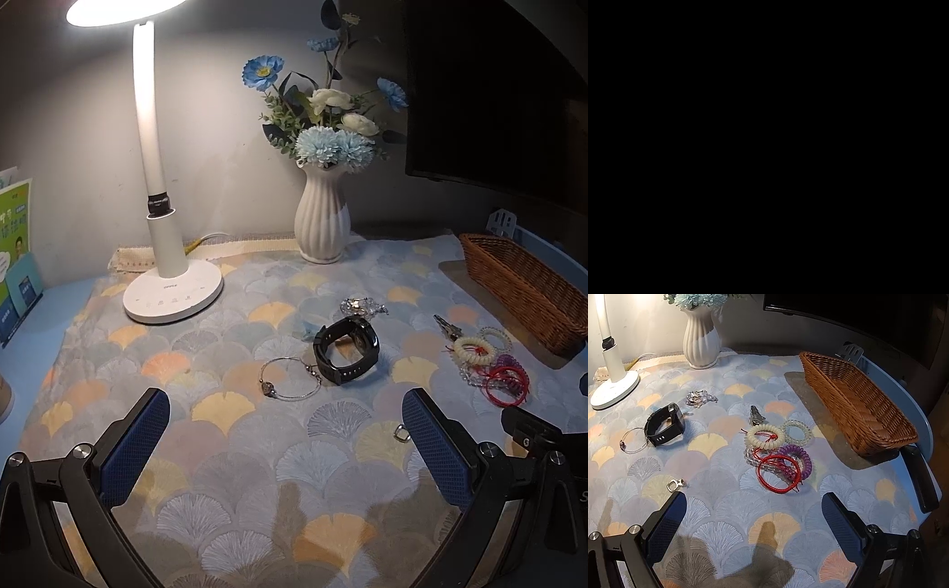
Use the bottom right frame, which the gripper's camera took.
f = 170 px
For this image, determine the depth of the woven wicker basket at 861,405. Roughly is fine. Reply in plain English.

I'd estimate 364 mm.

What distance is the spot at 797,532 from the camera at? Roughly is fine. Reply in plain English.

I'd say 170 mm.

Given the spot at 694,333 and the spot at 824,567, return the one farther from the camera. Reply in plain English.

Looks like the spot at 694,333.

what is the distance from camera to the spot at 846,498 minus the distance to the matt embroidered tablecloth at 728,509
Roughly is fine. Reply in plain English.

28 mm more distance.

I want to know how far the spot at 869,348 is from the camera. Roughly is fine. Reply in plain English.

Somewhere near 536 mm.

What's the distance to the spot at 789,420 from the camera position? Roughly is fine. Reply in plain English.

Somewhere near 293 mm.

